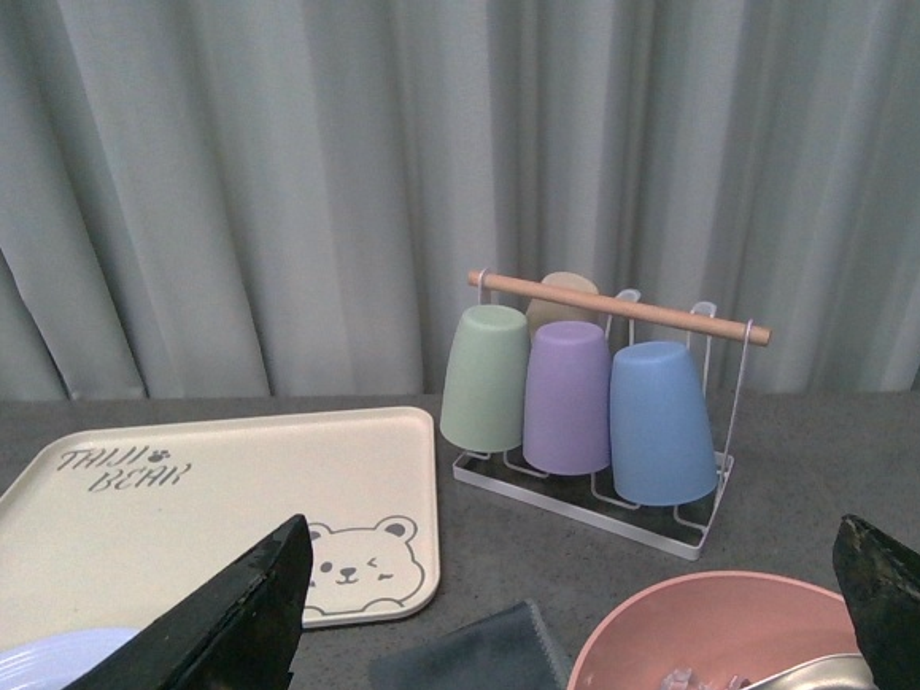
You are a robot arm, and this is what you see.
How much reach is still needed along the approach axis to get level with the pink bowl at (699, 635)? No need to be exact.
About 16 centimetres.
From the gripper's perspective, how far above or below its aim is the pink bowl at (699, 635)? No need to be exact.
Down 23 centimetres.
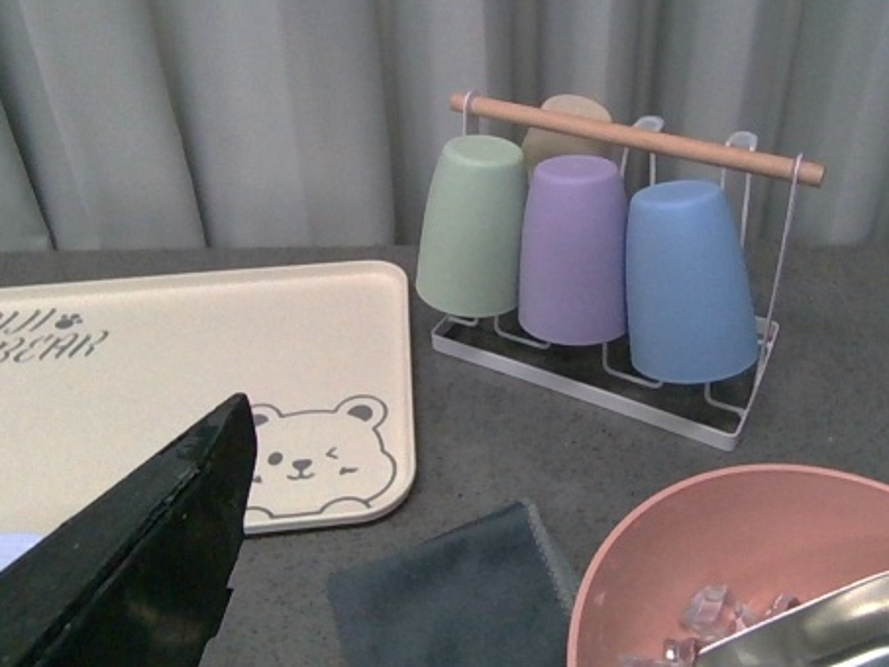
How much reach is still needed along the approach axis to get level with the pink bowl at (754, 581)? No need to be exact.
About 16 centimetres.
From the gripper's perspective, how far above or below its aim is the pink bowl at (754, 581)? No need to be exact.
Down 25 centimetres.
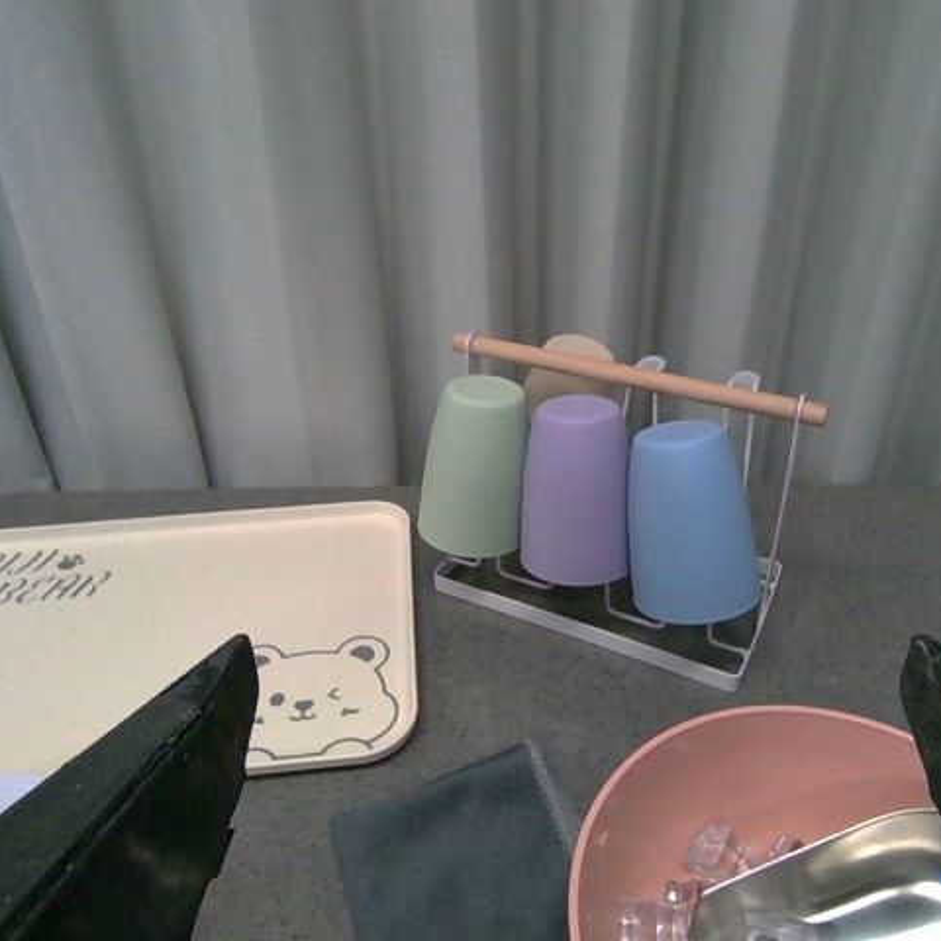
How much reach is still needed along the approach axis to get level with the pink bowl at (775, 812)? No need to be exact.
About 16 centimetres.
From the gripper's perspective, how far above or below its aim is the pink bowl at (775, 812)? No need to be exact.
Down 24 centimetres.
